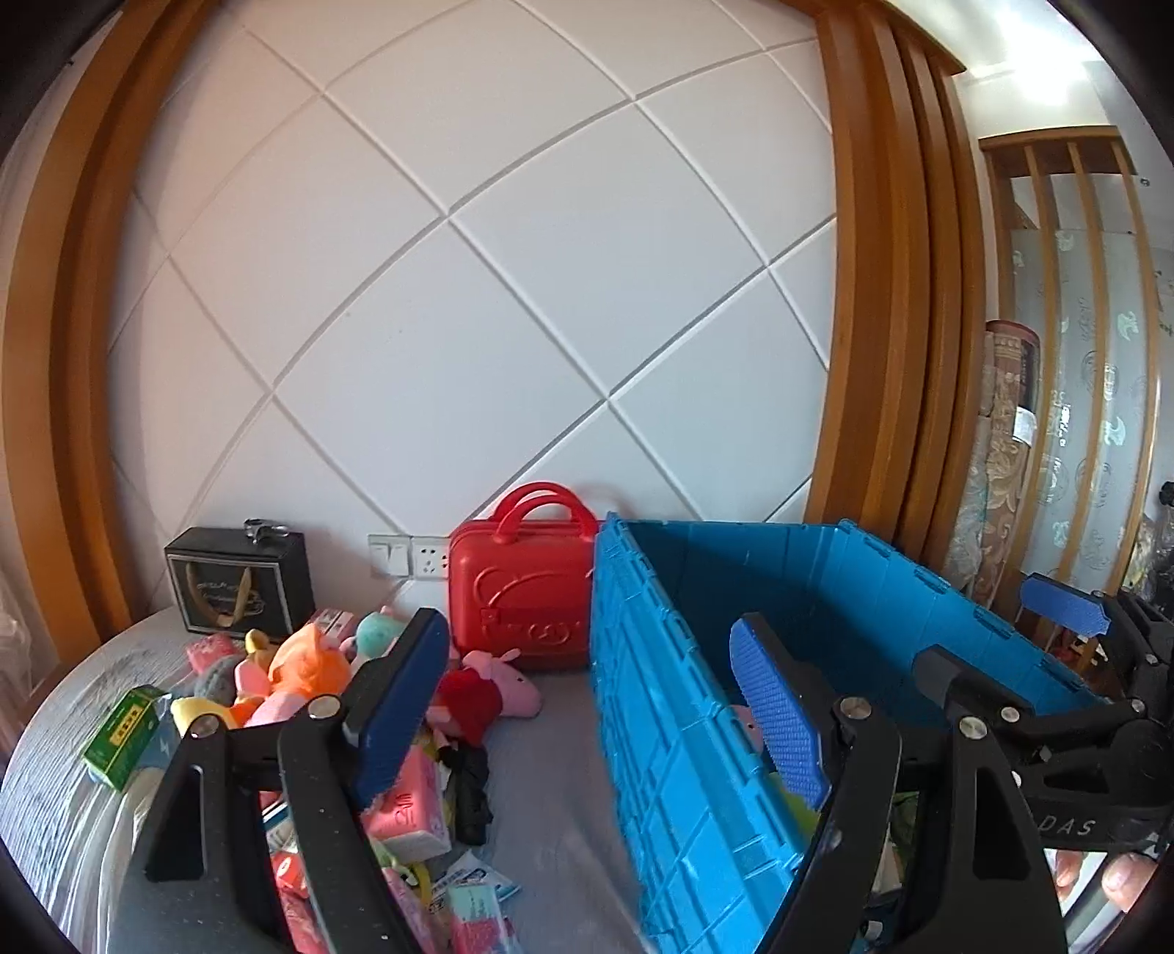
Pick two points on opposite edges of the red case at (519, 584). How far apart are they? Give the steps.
Physical size ≈ 26.2 cm
Edges: (513, 656), (528, 484)
Size in pixels = sqrt((528 - 513)^2 + (656 - 484)^2) = 173 px
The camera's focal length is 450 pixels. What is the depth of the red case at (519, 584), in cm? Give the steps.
Distance = focal length * physical size / size in pixels = 450 * 26.2 / 173 = 68.2 cm
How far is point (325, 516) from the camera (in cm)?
69.5
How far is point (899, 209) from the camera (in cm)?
59.6
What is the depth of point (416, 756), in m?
0.374
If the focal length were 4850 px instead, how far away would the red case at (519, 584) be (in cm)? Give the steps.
Distance = focal length * physical size / size in pixels = 4850 * 26.2 / 173 = 734.5 cm
